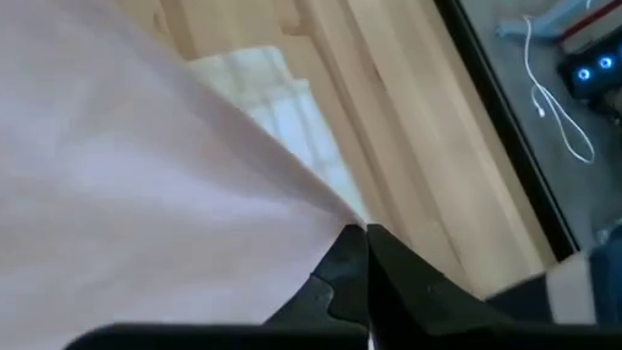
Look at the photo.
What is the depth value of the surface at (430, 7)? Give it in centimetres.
44.4cm.
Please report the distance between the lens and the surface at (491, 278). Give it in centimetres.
It's about 34.0cm away.
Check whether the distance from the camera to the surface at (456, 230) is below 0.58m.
Yes.
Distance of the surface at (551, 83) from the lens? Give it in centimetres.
That's 219.6cm.
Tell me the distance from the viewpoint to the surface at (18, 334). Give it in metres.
Its depth is about 0.169m.
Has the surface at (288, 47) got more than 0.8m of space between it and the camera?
No.
